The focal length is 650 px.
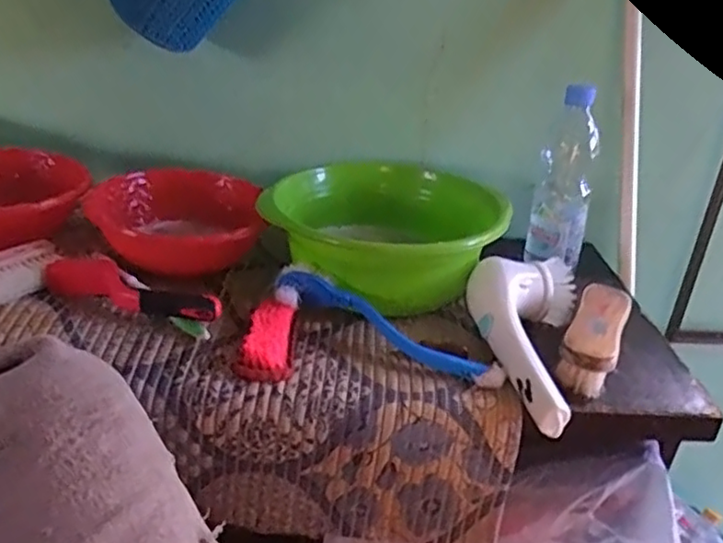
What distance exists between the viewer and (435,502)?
2.007ft

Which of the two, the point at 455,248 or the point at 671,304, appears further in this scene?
the point at 671,304

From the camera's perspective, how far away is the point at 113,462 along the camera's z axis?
444 mm

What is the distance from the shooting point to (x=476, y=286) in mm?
695

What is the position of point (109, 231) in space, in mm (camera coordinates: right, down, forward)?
(-286, -46, 740)

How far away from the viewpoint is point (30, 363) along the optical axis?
48.7cm

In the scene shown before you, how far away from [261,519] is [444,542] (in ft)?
0.579

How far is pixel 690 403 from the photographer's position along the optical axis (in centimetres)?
62.1

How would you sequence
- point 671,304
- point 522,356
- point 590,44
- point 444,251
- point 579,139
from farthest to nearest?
point 671,304
point 590,44
point 579,139
point 444,251
point 522,356

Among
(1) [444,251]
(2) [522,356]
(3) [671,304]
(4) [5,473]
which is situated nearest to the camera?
(4) [5,473]

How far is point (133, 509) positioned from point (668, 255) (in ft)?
2.741

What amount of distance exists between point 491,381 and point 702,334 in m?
0.589

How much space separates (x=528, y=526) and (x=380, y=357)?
0.732ft

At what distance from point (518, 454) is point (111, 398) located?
13.95 inches

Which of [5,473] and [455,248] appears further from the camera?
[455,248]

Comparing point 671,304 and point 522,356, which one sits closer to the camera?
point 522,356

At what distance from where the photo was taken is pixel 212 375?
0.597 m

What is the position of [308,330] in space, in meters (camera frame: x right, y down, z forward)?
(-0.055, 0.062, 0.680)

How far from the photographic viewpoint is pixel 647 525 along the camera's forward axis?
0.636 meters

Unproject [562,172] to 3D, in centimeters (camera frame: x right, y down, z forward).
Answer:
(23.9, -11.8, 77.4)

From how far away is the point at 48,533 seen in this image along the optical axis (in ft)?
1.349

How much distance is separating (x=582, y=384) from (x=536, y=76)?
48.0 centimetres

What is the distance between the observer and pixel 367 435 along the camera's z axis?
22.84 inches
